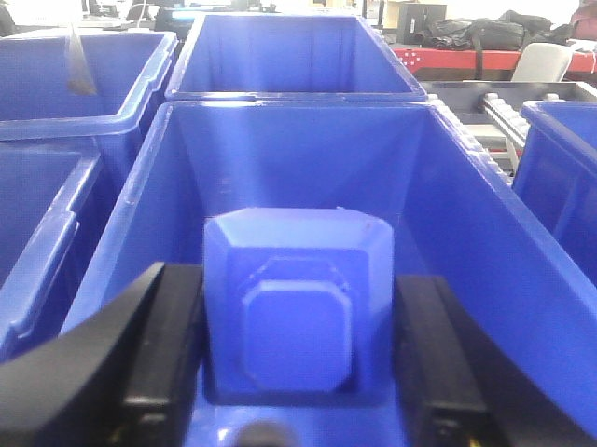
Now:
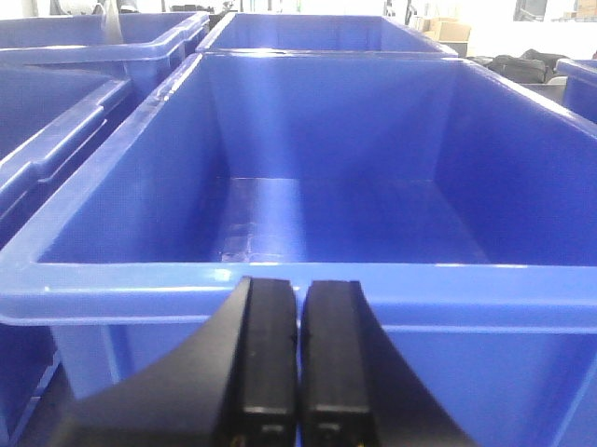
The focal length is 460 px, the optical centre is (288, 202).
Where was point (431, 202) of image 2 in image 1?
[400, 243]
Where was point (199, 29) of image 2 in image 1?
[167, 66]
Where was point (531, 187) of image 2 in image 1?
[487, 266]
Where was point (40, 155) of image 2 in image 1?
[18, 309]
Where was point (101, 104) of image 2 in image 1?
[72, 209]
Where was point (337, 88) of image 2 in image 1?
[308, 135]
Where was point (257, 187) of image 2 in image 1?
hidden
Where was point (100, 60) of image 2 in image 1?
[68, 135]
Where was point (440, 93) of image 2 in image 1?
[409, 137]
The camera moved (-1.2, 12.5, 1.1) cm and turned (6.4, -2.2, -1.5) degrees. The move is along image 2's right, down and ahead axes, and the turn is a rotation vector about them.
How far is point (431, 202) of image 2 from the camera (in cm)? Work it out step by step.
Same point in image 1: (400, 243)
Lens distortion: small
Corrected for the turn = (400, 243) rotated by (-6.4, 2.2, 1.5) degrees = (419, 299)
Disparity in y = 299 − 202 = 97 px
Pixels from centre = 299 − 202 = 97 px
Depth = (focal length × move down − pixels from centre × move ahead) ÷ disparity = (460 × 12.5 − 97 × 1.1) ÷ 97 = (5750 − 106.7) ÷ 97 = 5643.3 ÷ 97 = 58.2 cm
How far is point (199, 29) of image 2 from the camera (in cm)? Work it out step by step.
Same point in image 1: (167, 66)
Lens distortion: small
Corrected for the turn = (167, 66) rotated by (-6.4, 2.2, 1.5) degrees = (191, 119)
Disparity in y = 119 − 29 = 90 px
Pixels from centre = 119 − 202 = -83 px
Depth = (focal length × move down − pixels from centre × move ahead) ÷ disparity = (460 × 12.5 − (-83) × 1.1) ÷ 90 = (5750 − (-91.3)) ÷ 90 = 5841.3 ÷ 90 = 64.9 cm
